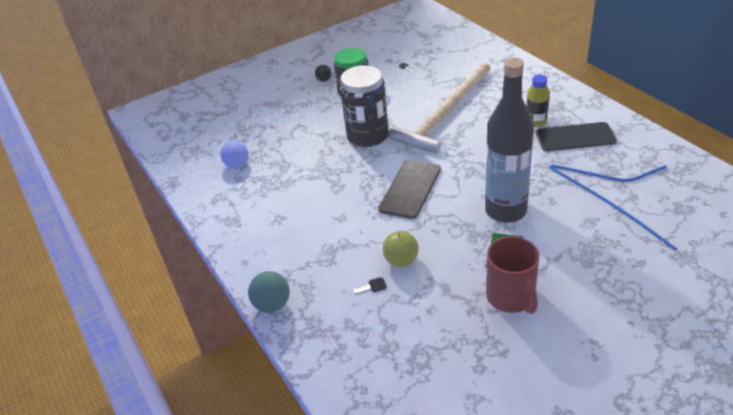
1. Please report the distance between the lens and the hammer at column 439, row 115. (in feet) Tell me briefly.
4.8 ft.
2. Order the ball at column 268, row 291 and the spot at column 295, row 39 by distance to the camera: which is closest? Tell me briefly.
the ball at column 268, row 291
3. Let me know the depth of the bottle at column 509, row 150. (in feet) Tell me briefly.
Estimated at 3.7 ft.
